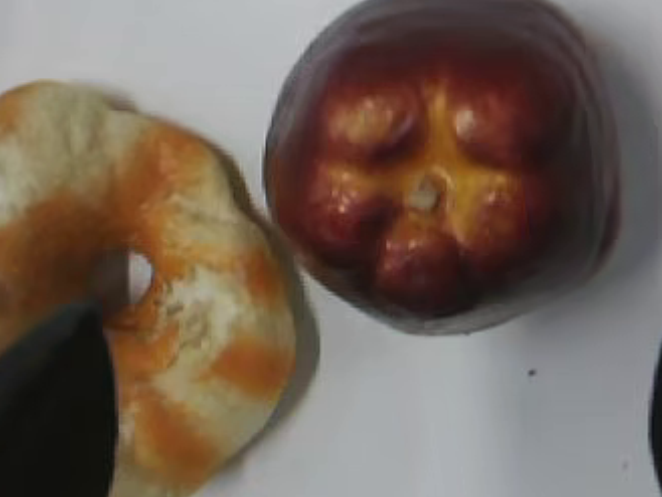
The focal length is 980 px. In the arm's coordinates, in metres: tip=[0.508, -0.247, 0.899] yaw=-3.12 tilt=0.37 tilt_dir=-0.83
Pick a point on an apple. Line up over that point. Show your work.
Apple: pixel (443, 157)
Where the gripper would land: (443, 291)
Offset right in the picture ≈ -0.001 m
Offset up in the picture ≈ 0.022 m
Picture right, in the arm's axes = (cos(yaw), sin(yaw)) = (cos(-3.12), sin(-3.12)) = (-1.000, -0.022)
Picture up, in the arm's axes = (-sin(yaw), cos(yaw)) = (0.022, -1.000)
Move = offset right × picture right + offset up × picture up = -0.001 × (-1.000, -0.022) + 0.022 × (0.022, -1.000) = (0.001, -0.022) m
Goal = tip + move = (0.508, -0.247) + (0.001, -0.022) = (0.509, -0.269) m
Length of the move = √(0.001² + (-0.022)²) = 0.022 m
Lined up already (within 0.02 m)? 0.022 ≥ 0.02, so no
